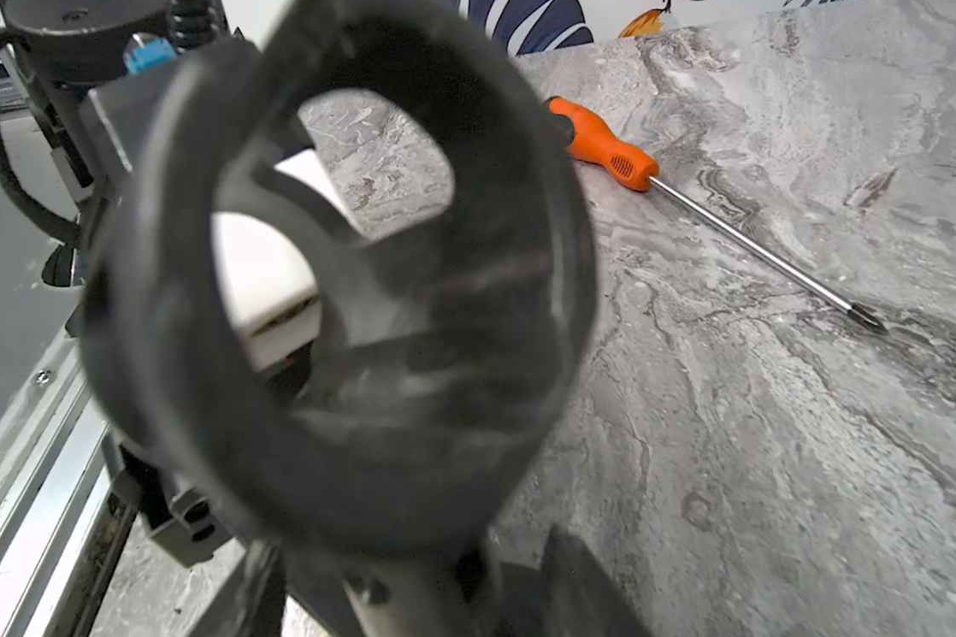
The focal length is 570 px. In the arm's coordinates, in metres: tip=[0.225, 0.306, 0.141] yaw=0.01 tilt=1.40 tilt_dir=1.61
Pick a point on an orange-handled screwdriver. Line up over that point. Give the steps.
Orange-handled screwdriver: pixel (609, 156)
Where the gripper would land: (422, 573)
Error right in the image ≈ 0.117 m
Error up in the image ≈ 0.316 m
Image right, in the arm's axes = (cos(yaw), sin(yaw)) = (cos(0.01), sin(0.01)) = (1.000, 0.010)
Image up, in the arm's axes = (-sin(yaw), cos(yaw)) = (-0.010, 1.000)
Move = error right × image right + error up × image up = 0.117 × (1.000, 0.010) + 0.316 × (-0.010, 1.000) = (0.114, 0.317) m
Goal = tip + move = (0.225, 0.306) + (0.114, 0.317) = (0.339, 0.623) m
Length of the move = √(0.114² + 0.317²) = 0.337 m
Already lined up (within 0.02 m)? 0.337 ≥ 0.02, so no
